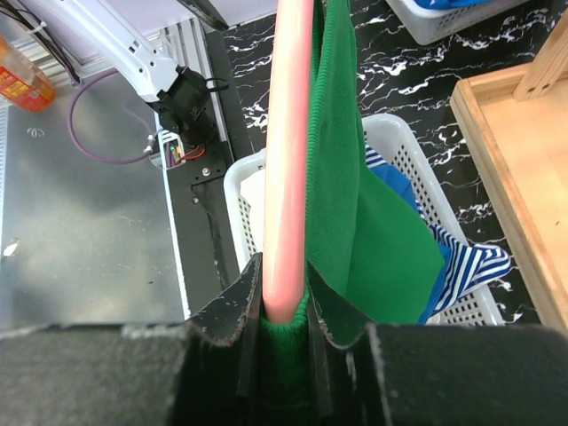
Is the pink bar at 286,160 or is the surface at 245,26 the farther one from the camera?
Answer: surface at 245,26
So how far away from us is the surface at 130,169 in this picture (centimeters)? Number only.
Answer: 65.2
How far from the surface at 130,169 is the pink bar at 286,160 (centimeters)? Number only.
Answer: 63.2
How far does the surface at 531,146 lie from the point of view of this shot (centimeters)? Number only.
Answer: 52.8
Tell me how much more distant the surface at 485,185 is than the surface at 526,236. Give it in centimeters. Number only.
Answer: 7.9
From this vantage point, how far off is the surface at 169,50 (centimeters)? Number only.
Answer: 74.3
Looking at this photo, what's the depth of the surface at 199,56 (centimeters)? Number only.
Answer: 72.1
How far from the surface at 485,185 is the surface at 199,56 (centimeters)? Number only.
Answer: 59.7
